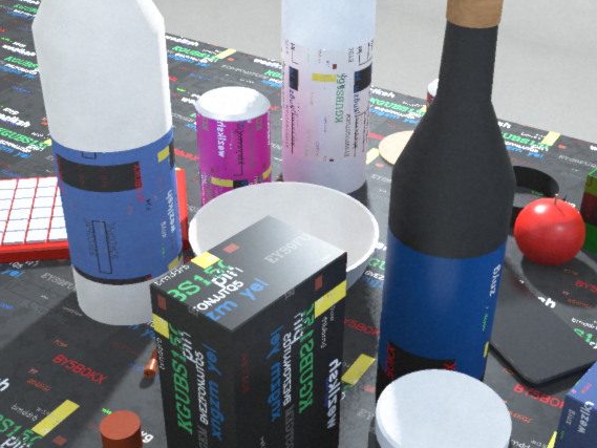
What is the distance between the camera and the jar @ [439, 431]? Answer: The depth is 18.0 in.
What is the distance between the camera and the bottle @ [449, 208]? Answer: The depth is 19.0 in.
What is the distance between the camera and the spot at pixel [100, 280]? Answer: The depth is 26.1 in.
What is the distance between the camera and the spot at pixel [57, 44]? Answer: The depth is 22.1 in.
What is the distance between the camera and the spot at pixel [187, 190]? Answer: The depth is 34.0 in.
